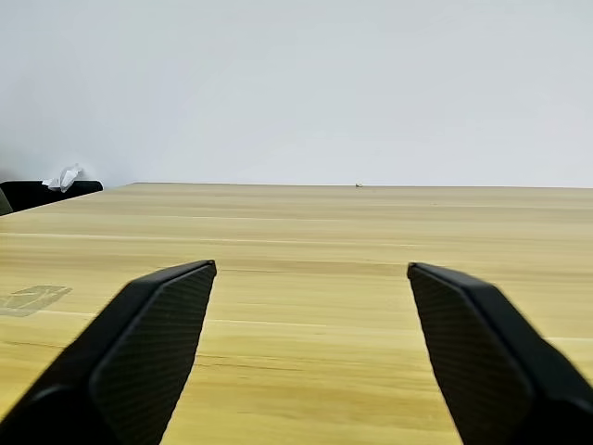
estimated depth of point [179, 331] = 75 millimetres
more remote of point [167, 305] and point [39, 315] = point [39, 315]
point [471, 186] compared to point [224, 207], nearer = point [224, 207]
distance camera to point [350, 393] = 165 millimetres
